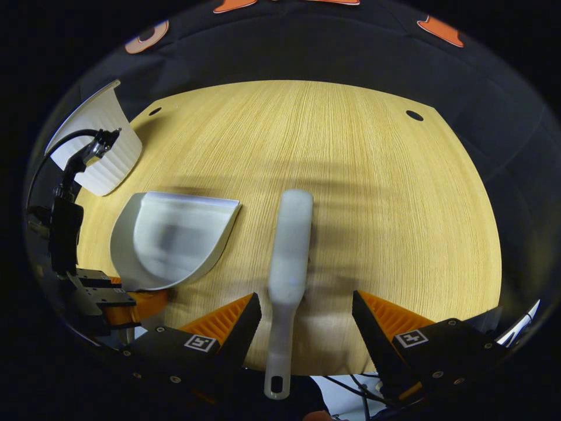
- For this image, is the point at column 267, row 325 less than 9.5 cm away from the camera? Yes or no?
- No.
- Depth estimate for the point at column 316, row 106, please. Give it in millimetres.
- The depth is 347 mm.
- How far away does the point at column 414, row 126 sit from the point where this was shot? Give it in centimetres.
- Depth: 31.4 cm.
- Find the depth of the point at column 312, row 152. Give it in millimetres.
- Roughly 278 mm.
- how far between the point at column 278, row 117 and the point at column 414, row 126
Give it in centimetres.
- It comes to 31.8 cm.
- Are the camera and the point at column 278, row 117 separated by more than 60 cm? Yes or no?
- No.
